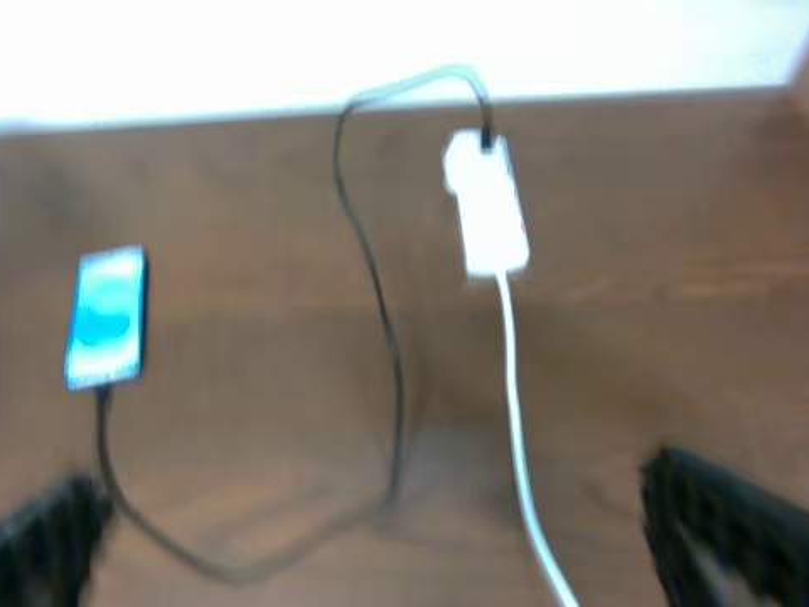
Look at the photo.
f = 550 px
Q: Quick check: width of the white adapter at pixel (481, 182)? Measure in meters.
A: 0.066 m
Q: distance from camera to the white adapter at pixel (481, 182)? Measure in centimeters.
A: 60.9 cm
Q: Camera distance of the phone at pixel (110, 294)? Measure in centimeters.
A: 58.3 cm
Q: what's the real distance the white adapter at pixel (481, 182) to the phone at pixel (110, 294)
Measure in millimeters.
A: 422 mm
